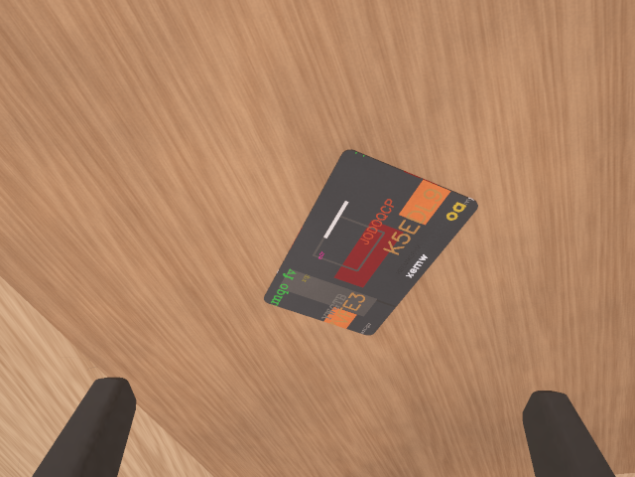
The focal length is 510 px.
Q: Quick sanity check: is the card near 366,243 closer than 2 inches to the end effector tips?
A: No.
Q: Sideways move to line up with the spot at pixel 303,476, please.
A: Left by 0.6 inches.
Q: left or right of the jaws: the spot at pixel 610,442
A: Right.
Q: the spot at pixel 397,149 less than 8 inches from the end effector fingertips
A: Yes.
